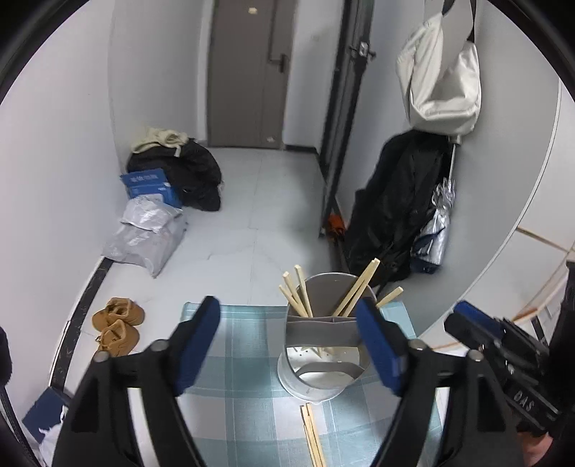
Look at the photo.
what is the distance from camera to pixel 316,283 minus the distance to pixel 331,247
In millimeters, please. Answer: -939
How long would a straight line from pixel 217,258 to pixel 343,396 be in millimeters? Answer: 889
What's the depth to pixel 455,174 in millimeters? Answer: 385
